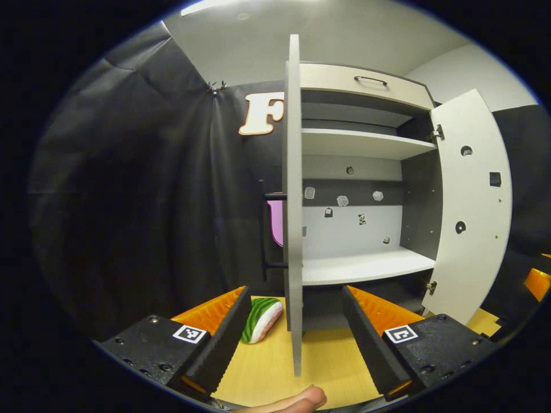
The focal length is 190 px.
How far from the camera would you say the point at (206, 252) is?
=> about 89.2cm
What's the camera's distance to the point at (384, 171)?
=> about 65.7cm
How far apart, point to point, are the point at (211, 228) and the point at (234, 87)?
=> about 95.5cm
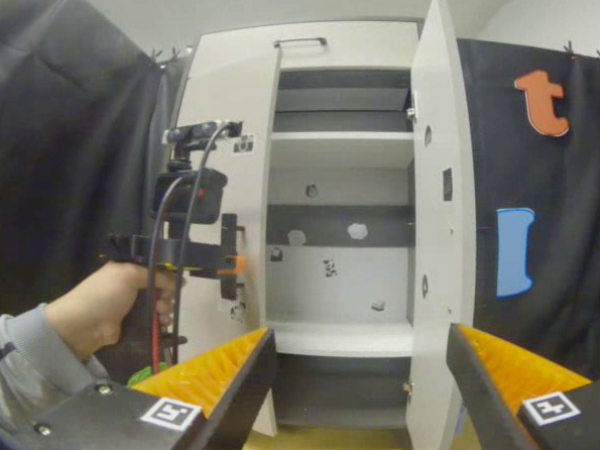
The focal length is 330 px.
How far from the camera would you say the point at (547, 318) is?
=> about 77.0cm
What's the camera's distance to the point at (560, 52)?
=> about 82.3cm
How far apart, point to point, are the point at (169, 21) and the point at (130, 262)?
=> about 289.9cm
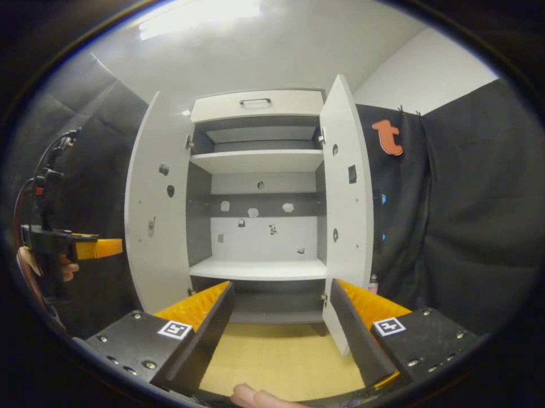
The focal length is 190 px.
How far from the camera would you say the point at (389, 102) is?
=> about 139.2cm
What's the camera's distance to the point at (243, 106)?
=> about 60.0cm
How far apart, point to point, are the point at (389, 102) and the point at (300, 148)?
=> about 159.0cm
